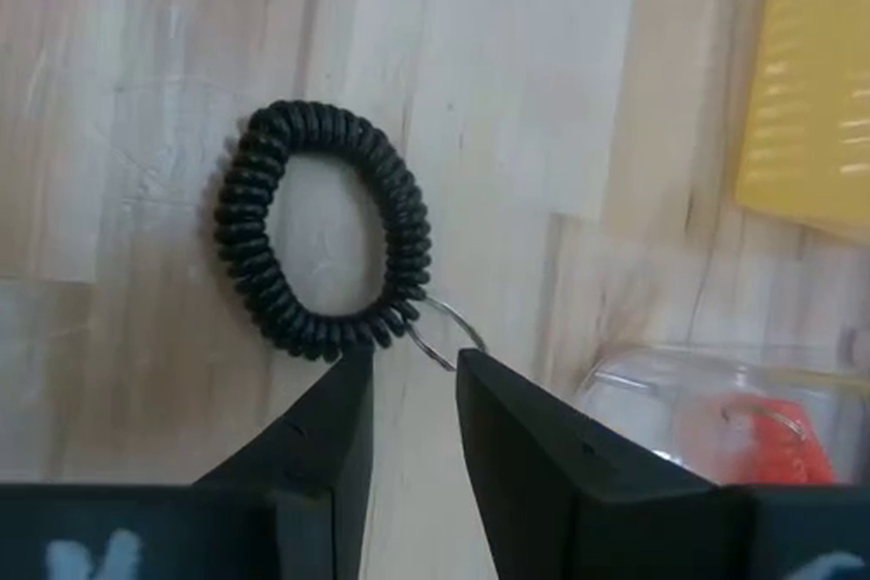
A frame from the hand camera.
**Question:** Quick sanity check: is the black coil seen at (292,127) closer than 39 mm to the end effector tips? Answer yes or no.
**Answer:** No

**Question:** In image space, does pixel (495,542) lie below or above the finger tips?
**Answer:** Below

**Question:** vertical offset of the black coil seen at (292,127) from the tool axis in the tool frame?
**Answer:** Up by 43 mm

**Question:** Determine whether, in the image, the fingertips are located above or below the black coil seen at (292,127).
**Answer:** Below

